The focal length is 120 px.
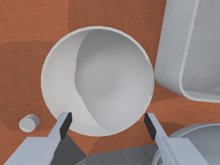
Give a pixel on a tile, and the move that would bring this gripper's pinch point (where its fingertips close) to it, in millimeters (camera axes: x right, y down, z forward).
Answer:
[67,153], offset (-74, 90, 86)

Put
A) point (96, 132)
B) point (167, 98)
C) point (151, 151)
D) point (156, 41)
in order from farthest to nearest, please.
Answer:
1. point (151, 151)
2. point (167, 98)
3. point (156, 41)
4. point (96, 132)

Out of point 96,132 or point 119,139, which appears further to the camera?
point 119,139

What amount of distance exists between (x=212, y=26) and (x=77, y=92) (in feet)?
0.772

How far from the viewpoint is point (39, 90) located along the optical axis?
18.9 cm

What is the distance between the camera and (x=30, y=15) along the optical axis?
0.167m

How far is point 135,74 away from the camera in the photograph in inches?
6.87

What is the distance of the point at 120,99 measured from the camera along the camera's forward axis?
0.622 feet

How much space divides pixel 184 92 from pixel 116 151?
162mm

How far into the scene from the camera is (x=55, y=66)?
15.2 centimetres

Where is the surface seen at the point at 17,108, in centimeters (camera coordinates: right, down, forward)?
(-15.0, 4.2, 19.2)

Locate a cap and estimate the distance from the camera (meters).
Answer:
(29, 123), 0.185 meters

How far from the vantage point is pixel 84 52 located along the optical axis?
0.169 meters

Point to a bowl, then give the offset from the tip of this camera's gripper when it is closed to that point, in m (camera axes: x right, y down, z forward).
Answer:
(98, 80), offset (-0.017, -0.039, 0.063)

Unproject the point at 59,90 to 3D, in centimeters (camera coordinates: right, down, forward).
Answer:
(-7.1, 1.1, 16.5)

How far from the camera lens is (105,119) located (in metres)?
0.179

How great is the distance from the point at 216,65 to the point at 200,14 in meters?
0.087

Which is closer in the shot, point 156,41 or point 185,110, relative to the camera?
point 156,41

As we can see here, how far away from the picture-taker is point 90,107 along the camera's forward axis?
0.188 meters

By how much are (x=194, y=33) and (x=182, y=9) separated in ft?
0.224
